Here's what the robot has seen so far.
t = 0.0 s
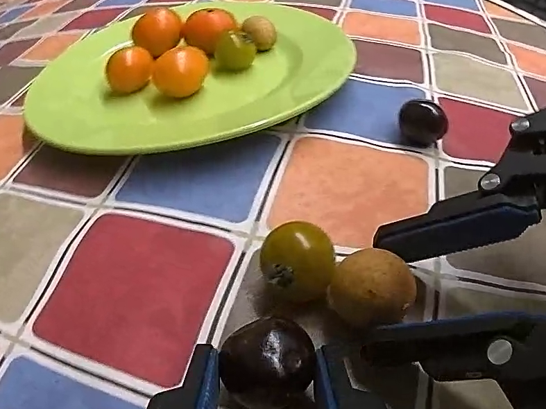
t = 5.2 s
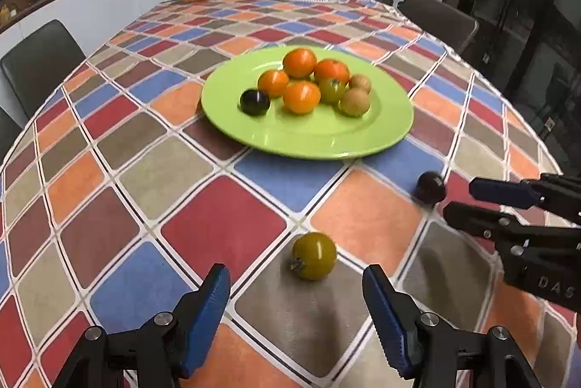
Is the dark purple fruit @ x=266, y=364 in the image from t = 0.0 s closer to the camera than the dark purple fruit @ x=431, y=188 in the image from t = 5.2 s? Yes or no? yes
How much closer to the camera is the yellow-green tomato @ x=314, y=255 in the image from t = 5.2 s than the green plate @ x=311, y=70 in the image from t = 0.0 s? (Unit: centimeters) 10.5 cm
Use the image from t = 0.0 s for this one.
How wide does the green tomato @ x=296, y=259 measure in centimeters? 2.6 cm
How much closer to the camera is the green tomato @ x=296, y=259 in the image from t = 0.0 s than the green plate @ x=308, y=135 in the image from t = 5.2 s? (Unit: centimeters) 7.8 cm
